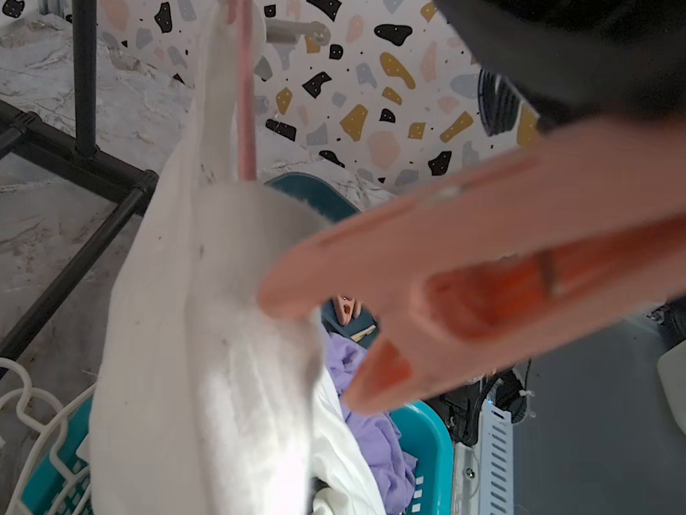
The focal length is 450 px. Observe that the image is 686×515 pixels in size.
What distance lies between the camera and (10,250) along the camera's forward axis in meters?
0.407

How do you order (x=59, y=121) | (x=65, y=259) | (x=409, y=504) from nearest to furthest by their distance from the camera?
(x=409, y=504) < (x=65, y=259) < (x=59, y=121)

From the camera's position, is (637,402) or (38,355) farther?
(637,402)

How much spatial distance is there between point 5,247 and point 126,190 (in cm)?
14.2

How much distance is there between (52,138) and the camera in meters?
0.476

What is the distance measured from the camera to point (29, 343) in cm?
36.0

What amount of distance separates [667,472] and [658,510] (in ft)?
0.213

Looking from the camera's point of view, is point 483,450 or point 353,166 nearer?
point 483,450

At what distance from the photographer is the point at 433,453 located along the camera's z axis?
0.369m

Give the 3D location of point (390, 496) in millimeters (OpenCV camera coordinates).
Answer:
(34, 169, 336)

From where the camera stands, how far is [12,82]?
559mm

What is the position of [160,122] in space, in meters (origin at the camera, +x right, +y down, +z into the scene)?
(-0.274, -0.186, 0.641)

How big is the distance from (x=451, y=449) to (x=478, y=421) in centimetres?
18.6

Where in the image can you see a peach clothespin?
(553,260)

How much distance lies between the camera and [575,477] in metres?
0.561

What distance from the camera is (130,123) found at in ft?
2.006

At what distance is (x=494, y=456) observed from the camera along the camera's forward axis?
525 millimetres

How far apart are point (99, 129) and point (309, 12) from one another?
343mm
